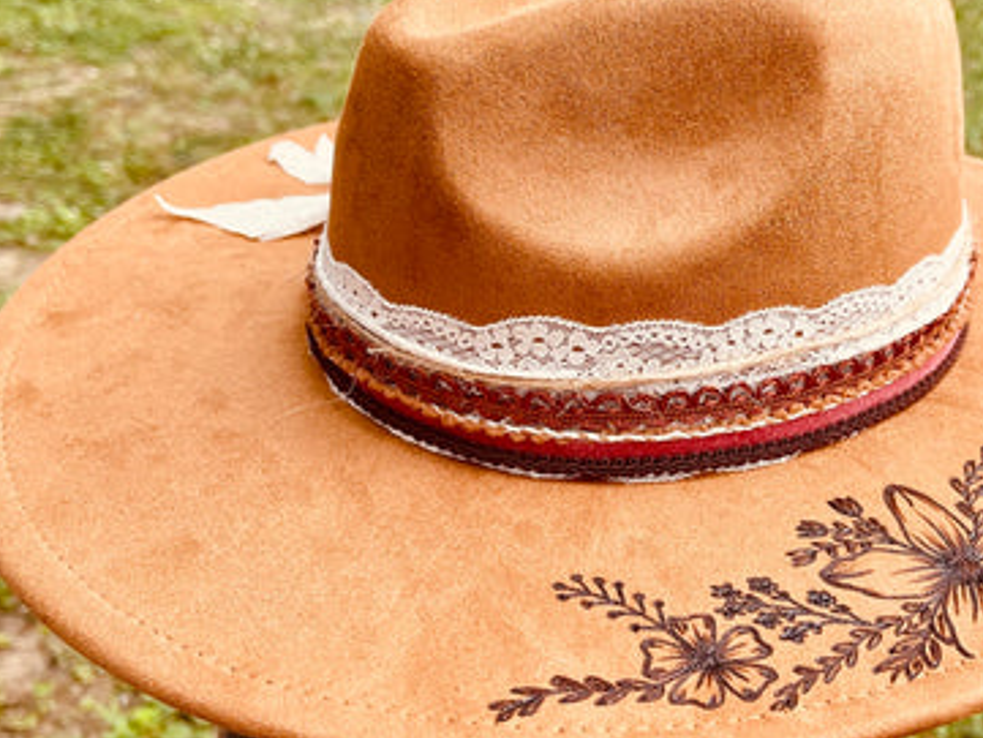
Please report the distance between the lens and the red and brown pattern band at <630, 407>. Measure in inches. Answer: 21.0
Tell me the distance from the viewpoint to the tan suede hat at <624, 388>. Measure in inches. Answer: 20.9
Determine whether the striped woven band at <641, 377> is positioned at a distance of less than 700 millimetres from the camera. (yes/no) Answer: yes
